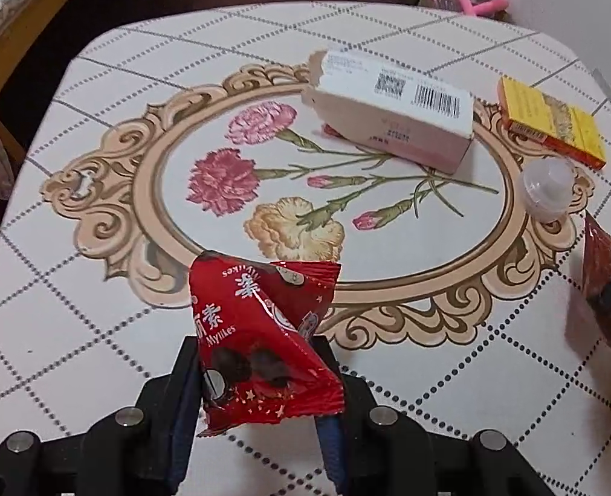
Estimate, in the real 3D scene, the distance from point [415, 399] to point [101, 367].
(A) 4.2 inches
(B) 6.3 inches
(B)
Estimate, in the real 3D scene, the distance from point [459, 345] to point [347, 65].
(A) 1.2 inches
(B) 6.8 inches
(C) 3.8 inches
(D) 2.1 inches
(B)
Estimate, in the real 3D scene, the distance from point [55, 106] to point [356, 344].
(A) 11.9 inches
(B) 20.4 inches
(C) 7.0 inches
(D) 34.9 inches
(A)
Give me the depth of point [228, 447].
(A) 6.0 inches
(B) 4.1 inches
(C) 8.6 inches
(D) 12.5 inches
(A)
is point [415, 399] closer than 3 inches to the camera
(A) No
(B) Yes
(A)
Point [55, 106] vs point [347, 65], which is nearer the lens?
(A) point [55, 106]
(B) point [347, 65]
(B)
